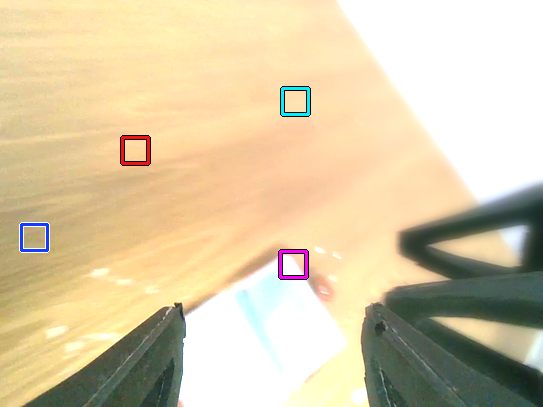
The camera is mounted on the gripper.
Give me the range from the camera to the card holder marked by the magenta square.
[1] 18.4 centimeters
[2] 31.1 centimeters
[2]
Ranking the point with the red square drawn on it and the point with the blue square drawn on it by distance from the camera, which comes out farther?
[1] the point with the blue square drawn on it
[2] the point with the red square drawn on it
[2]
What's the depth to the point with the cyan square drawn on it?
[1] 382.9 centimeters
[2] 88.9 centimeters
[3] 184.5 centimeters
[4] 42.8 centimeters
[4]
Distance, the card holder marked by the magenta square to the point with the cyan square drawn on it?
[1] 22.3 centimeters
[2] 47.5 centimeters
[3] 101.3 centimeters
[1]
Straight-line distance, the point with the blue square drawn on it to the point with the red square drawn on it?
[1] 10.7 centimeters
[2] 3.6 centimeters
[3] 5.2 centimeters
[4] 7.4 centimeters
[1]
